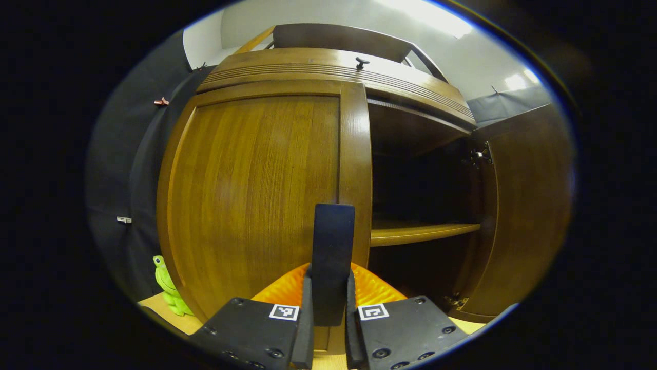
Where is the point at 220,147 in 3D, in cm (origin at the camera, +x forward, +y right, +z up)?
(16.4, -12.8, 5.5)

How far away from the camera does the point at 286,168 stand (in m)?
0.17

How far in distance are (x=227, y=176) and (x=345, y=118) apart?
156 mm

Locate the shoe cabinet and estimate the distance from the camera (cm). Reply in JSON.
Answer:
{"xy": [333, 72], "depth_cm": 20.9}

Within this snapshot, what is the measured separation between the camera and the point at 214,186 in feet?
0.52

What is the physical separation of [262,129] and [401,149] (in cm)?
41.2

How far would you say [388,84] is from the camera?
21.9 centimetres

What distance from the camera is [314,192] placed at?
16.8 cm

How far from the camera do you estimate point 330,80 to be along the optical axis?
0.612ft

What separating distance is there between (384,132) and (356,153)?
0.715 ft

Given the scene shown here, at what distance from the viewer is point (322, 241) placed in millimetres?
121

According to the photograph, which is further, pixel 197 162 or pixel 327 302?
pixel 197 162

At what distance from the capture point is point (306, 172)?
17.0 cm

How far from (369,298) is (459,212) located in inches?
14.17

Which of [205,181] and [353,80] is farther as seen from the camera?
[353,80]

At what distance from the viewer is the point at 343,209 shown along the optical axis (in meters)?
0.13

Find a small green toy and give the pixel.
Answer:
(166,285)

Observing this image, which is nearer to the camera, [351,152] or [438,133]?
[351,152]

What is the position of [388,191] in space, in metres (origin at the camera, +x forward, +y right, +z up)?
(0.553, 0.222, -0.018)
